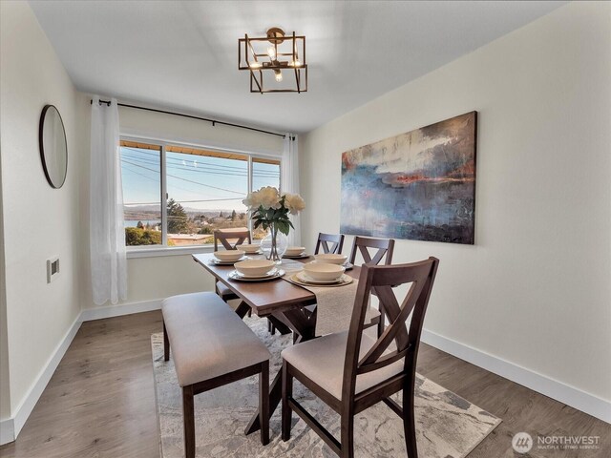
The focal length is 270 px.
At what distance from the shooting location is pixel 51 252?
1.97 m

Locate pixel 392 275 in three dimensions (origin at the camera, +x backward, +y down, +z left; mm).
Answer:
(-931, 159, -299)

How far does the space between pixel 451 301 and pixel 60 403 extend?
9.01 feet

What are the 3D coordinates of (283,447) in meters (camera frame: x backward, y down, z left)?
(-1.30, 1.04, 0.11)

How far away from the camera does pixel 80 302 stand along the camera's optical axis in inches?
110

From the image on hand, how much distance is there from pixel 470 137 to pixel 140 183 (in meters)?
3.36

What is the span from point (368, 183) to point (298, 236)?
1513 millimetres

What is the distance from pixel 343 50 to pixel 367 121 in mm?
1048

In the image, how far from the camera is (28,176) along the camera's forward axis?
5.31 feet

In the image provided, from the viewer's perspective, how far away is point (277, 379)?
1500 millimetres

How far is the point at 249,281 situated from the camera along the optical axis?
139cm

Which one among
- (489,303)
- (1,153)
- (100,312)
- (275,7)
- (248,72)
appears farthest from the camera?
(100,312)

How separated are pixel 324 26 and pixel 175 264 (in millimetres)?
2906

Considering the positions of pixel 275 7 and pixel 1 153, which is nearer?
pixel 1 153

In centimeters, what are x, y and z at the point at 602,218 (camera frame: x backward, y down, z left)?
(-149, -6, -162)

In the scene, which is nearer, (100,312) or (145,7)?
(145,7)

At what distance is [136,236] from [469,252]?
3.40 meters

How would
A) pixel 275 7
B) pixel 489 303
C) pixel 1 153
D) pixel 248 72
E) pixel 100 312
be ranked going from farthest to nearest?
1. pixel 100 312
2. pixel 248 72
3. pixel 489 303
4. pixel 275 7
5. pixel 1 153

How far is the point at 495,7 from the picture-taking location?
1.60m

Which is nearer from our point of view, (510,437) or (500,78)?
(510,437)

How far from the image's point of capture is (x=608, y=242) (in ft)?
4.82

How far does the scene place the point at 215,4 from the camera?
1595mm

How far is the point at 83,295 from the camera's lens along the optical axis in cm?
284
